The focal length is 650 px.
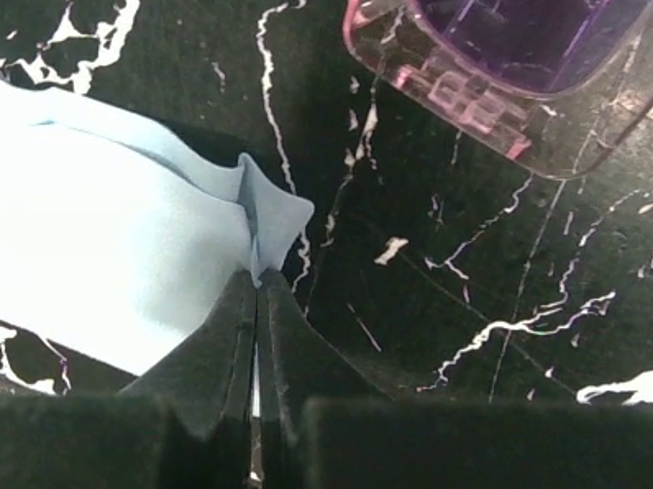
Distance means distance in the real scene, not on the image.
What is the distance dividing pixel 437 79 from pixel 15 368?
6.21 inches

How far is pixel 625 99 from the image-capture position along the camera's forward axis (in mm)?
115

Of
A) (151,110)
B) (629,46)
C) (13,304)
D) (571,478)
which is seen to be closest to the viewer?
(571,478)

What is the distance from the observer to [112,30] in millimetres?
127

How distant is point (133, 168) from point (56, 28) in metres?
0.034

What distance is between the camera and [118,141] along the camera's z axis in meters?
0.139

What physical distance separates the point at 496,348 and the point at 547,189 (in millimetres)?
40

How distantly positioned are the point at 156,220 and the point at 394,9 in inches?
2.92

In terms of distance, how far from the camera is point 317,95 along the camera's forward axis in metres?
0.126

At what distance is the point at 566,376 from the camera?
148mm

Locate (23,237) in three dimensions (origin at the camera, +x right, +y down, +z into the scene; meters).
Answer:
(-0.077, -0.002, 0.157)

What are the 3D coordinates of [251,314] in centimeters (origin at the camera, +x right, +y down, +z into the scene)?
(-1.4, 1.2, 11.6)

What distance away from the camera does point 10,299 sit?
170 mm

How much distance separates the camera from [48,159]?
0.473 ft

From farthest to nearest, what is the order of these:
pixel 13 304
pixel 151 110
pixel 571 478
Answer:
pixel 13 304 > pixel 151 110 > pixel 571 478

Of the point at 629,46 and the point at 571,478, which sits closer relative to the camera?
the point at 571,478

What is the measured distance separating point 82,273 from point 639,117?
127 millimetres

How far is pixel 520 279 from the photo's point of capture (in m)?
0.138

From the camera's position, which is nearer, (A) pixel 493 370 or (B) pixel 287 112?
(B) pixel 287 112

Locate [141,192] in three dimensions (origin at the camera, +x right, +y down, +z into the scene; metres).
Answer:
(-0.042, -0.012, 0.143)

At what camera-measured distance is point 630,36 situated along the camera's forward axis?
0.109 m

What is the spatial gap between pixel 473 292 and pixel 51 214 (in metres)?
0.100

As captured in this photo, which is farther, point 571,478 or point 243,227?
point 243,227
